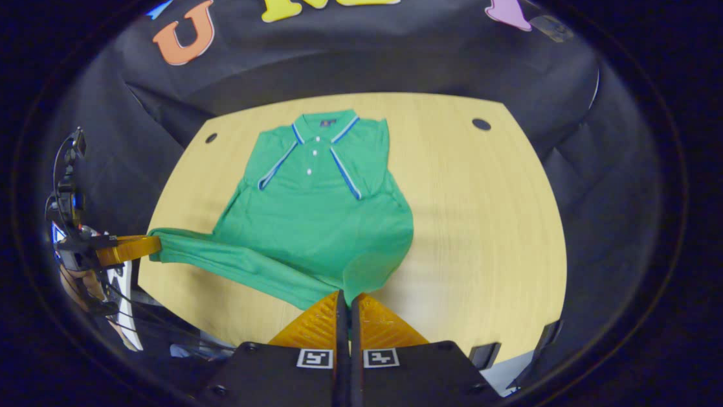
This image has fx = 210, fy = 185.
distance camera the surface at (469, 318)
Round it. 0.24 m
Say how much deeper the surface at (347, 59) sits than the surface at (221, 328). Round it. 0.18 m
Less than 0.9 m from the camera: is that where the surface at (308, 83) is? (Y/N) Y
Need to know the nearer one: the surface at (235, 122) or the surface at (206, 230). The surface at (206, 230)
